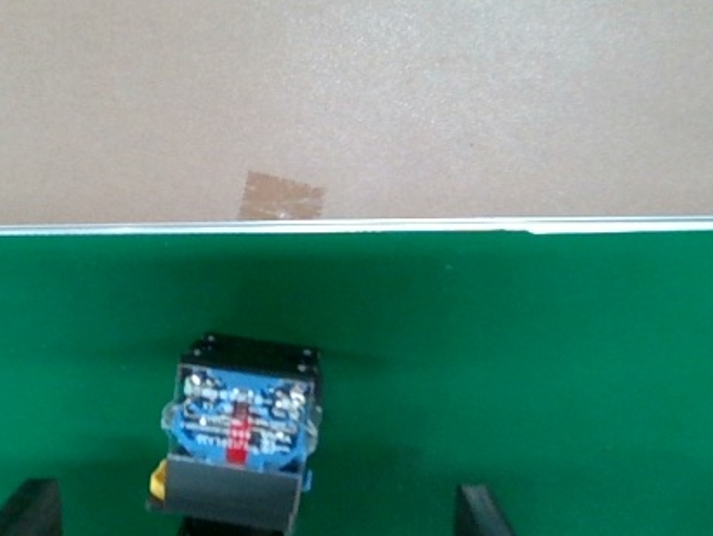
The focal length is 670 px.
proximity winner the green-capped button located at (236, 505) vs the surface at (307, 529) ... The green-capped button located at (236, 505)
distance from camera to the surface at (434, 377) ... 18 cm
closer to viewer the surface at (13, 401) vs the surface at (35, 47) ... The surface at (13, 401)
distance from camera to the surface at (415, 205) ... 24 cm
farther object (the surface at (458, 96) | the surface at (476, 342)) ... The surface at (458, 96)
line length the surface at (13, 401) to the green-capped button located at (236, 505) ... 8 cm
